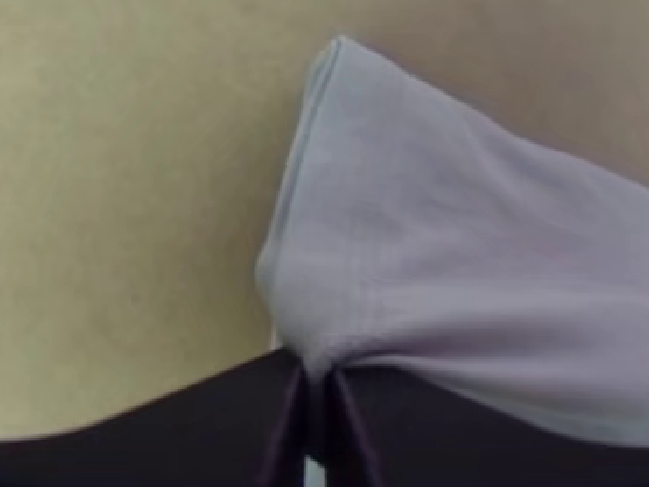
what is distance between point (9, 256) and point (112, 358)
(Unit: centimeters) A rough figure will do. roughly 4 cm
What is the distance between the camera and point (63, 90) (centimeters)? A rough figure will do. roughly 15 cm
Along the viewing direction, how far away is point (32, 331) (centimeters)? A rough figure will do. roughly 14 cm
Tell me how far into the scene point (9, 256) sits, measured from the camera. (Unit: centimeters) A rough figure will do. roughly 14 cm
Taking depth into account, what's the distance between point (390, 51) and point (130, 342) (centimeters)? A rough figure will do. roughly 12 cm
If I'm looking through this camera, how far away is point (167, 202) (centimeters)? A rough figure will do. roughly 15 cm
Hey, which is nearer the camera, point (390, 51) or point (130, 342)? point (130, 342)
